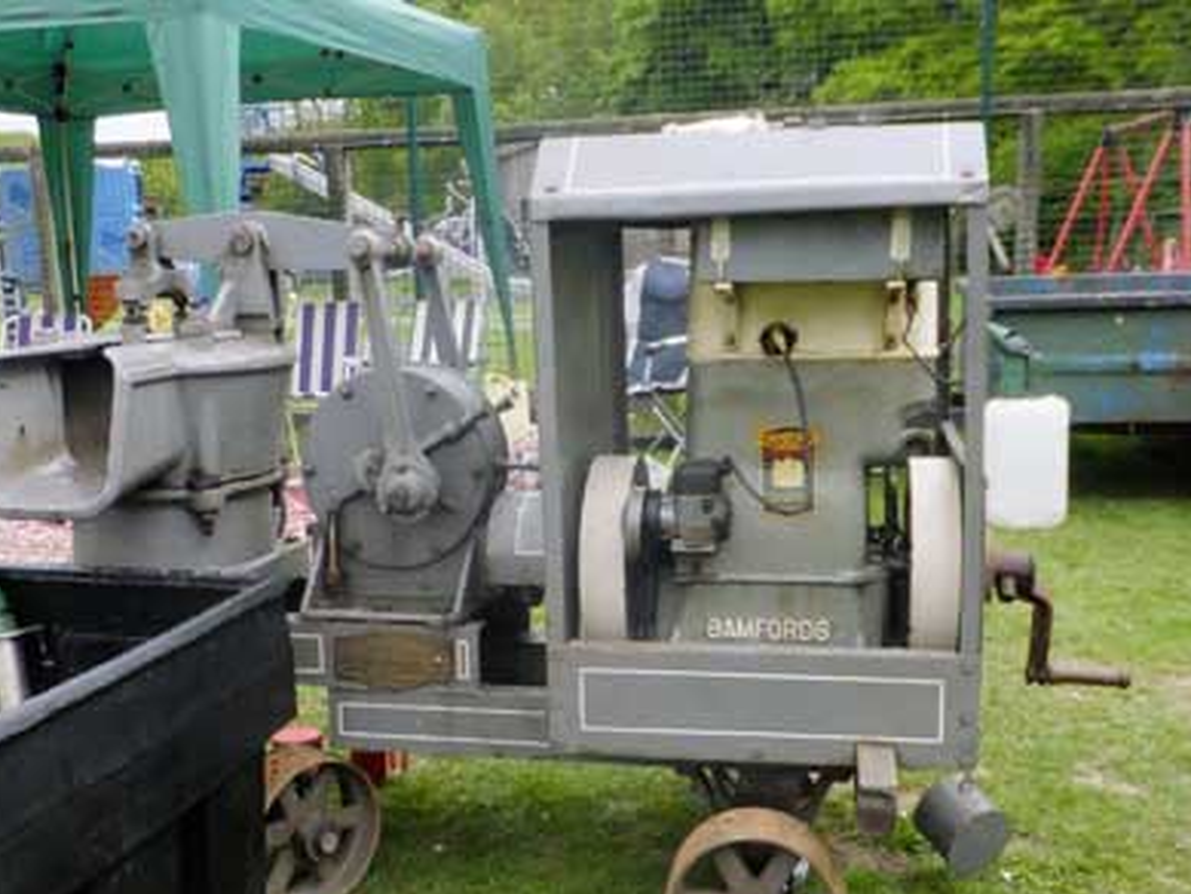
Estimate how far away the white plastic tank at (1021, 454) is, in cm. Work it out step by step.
Edges: (1026, 396), (1026, 530)
Actual size ≈ 37.2 cm
Size in pixels = 530 - 396 = 134 px
Focal length ≈ 1520 px
Depth = focal length · actual size / size in pixels = 1520 · 37.2 / 134 = 422.0 cm
